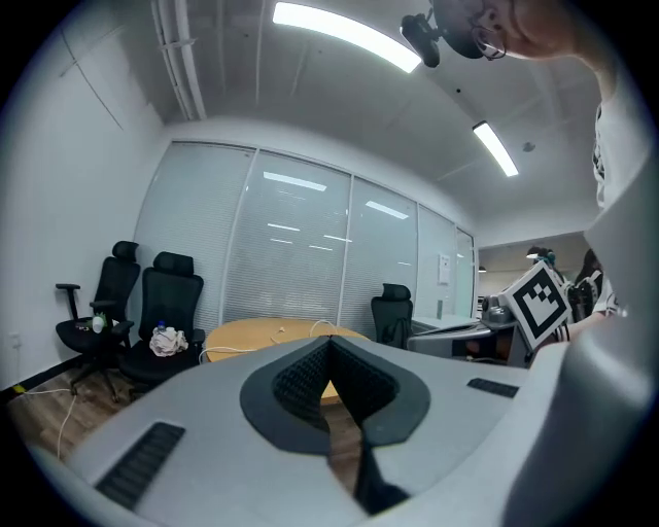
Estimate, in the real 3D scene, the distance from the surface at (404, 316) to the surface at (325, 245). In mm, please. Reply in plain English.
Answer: The distance from the surface at (404, 316) to the surface at (325, 245) is 1074 millimetres.
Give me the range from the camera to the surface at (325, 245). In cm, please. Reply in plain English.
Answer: The surface at (325, 245) is at a depth of 152.9 centimetres.
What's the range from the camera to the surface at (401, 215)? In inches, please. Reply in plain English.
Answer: Relative to the camera, the surface at (401, 215) sits at a depth of 75.2 inches.
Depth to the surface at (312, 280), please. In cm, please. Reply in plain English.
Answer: In camera coordinates, the surface at (312, 280) has a depth of 145.9 centimetres.
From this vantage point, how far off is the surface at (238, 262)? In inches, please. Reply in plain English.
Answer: The z-distance from the camera to the surface at (238, 262) is 49.3 inches.
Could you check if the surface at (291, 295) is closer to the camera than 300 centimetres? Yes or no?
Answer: Yes
